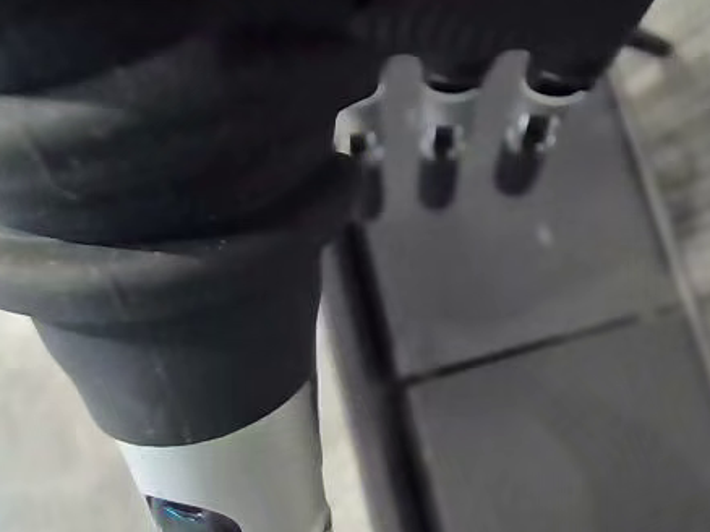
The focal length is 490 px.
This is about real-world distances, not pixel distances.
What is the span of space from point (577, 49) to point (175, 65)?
0.072 metres

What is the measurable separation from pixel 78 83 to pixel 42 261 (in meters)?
0.023

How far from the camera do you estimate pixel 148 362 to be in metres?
0.067

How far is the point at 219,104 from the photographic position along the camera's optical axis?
4.9 cm

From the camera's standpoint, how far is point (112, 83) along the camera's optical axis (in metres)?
0.045

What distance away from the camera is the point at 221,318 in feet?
0.217

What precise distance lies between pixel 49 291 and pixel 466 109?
13.1 cm

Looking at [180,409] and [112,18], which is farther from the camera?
[180,409]

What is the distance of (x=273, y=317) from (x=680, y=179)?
2.329ft

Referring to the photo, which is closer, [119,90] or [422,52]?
[119,90]

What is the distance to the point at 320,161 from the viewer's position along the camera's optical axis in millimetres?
65

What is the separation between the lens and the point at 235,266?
6.3cm

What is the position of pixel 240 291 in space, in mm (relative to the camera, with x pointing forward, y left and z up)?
(65, 15, -3)

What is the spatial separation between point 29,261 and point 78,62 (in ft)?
0.084

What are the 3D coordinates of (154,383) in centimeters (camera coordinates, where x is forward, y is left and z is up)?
(6.9, 2.7, -1.6)

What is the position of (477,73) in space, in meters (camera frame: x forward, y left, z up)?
(0.127, -0.033, 0.051)

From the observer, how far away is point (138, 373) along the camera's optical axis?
68 millimetres

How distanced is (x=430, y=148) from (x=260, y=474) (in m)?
0.114

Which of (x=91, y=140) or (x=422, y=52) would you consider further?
(x=422, y=52)

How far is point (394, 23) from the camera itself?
0.065 metres

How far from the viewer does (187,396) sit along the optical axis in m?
0.071
